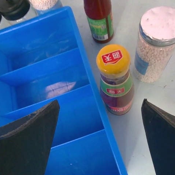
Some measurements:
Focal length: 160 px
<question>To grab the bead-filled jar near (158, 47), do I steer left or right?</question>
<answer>Right.</answer>
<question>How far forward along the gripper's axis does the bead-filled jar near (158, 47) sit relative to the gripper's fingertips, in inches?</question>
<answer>~3.6 inches.</answer>
